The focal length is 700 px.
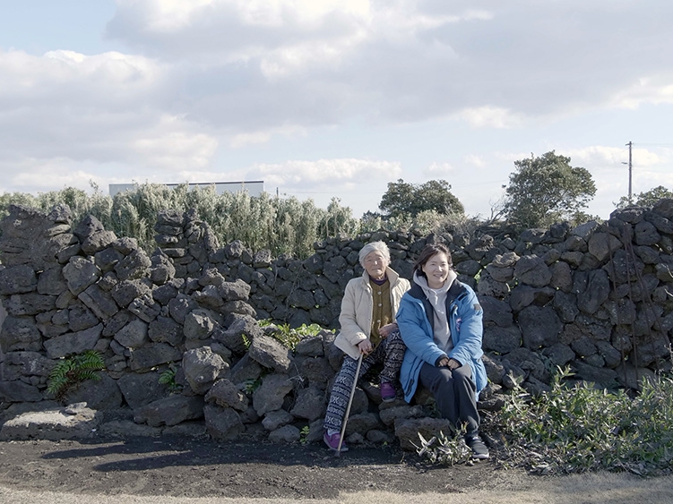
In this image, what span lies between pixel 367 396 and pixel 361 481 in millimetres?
1303

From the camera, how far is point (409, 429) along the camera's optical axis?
6109 mm

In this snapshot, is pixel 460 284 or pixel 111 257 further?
pixel 111 257

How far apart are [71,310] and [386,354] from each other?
12.9 feet

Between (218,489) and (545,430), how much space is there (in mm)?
2875

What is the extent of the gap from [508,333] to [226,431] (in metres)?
3.35

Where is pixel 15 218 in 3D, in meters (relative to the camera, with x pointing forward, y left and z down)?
(8.25, 3.79, -0.39)

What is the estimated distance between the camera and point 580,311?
8.32 metres

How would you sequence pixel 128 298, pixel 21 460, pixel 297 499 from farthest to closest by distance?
pixel 128 298, pixel 21 460, pixel 297 499

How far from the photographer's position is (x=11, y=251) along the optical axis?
8240mm

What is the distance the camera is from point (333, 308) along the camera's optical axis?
11142mm

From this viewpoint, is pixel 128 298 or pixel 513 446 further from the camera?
pixel 128 298

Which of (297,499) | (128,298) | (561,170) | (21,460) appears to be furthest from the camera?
(561,170)

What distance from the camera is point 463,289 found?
647 centimetres

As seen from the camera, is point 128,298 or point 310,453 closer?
point 310,453

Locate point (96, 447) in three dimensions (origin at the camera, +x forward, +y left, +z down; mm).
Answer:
(6738, 2315, 1883)

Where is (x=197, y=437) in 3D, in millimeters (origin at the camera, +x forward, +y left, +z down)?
(7020, 1392, 1858)

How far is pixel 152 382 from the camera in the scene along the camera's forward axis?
26.6 ft

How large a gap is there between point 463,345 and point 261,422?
2268 millimetres

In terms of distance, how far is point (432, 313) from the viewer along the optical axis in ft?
21.1

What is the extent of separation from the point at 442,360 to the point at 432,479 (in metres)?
1.02

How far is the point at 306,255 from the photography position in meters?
15.7

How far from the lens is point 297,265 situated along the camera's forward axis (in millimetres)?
11264
